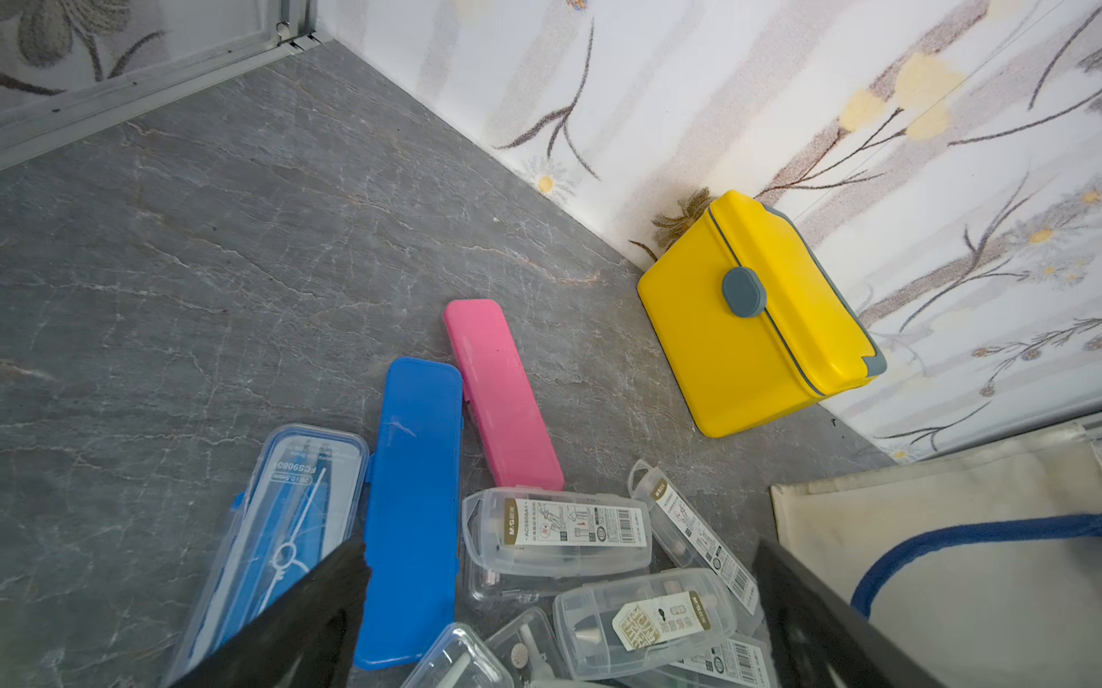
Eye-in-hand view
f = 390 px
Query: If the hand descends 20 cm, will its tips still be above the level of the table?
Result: no
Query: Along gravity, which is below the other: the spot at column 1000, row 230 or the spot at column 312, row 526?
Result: It's the spot at column 312, row 526.
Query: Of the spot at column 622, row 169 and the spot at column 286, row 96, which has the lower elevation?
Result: The spot at column 286, row 96 is lower.
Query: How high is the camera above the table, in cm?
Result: It's 25.3 cm up.
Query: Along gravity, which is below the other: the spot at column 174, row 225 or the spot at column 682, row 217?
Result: The spot at column 174, row 225 is lower.
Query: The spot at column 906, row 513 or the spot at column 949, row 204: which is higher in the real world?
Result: It's the spot at column 949, row 204.
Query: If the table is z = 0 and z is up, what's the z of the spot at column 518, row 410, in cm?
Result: It's 1.6 cm up.
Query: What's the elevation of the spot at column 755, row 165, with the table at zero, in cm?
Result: It's 15.7 cm up.
